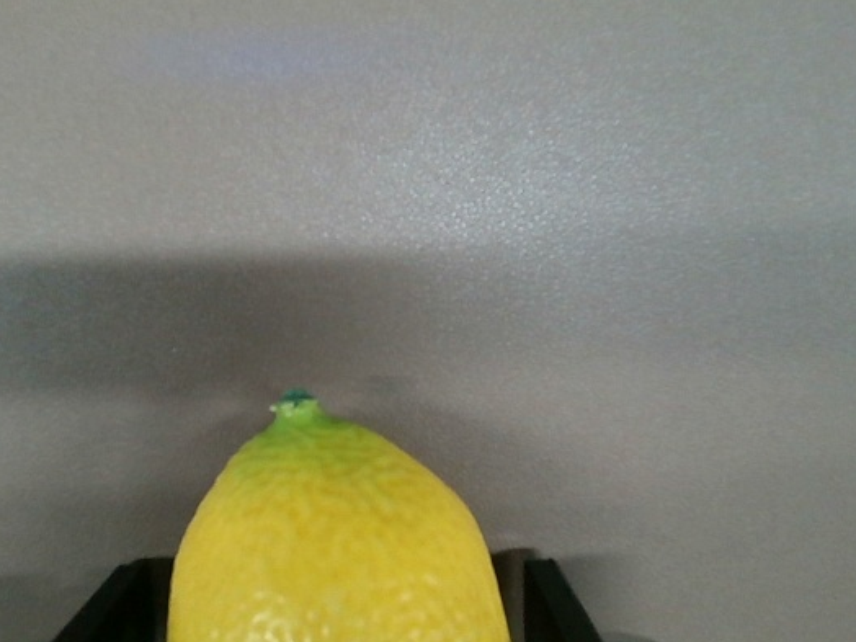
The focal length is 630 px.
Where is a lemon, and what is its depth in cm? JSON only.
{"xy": [335, 600], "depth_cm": 9.3}
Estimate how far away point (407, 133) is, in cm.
13.6
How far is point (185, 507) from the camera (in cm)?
14.5
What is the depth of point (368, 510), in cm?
10.3
